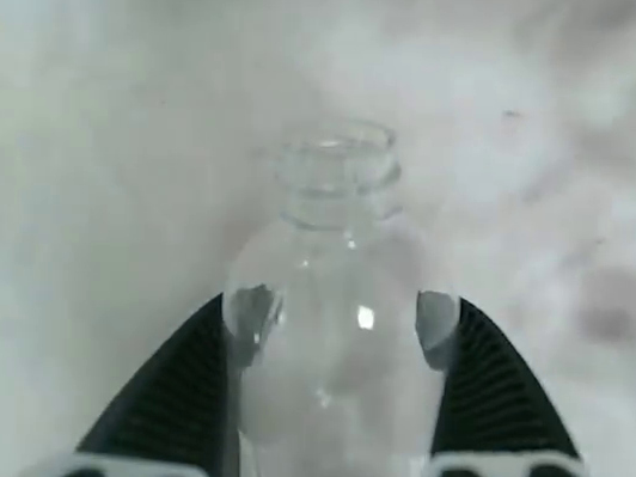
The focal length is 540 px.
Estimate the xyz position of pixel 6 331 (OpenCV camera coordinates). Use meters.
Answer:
(-0.096, 0.029, 0.173)

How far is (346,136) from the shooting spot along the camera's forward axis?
13.7 centimetres

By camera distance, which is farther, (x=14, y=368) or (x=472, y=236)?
(x=14, y=368)

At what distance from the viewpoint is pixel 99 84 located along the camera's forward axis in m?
0.154

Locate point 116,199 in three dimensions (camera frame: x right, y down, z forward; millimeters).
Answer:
(-57, -11, 157)

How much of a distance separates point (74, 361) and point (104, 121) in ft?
0.239

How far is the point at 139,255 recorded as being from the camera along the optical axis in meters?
0.158

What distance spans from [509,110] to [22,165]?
0.137 meters

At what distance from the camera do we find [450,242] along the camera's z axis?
13.4cm

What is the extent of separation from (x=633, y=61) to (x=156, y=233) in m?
0.128

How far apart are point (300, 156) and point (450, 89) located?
1.61 inches

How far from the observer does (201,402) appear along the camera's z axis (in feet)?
0.327

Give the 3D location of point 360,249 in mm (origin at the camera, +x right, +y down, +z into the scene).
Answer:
(11, 3, 137)

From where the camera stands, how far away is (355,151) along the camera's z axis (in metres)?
0.137

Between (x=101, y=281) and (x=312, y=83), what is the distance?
8.5 centimetres

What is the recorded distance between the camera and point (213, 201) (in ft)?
0.492

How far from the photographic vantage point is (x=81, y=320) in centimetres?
16.6

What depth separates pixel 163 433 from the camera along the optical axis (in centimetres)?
9.0

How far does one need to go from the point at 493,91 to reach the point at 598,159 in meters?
0.029

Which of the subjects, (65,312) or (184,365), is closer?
(184,365)

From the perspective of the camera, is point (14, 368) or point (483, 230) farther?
point (14, 368)
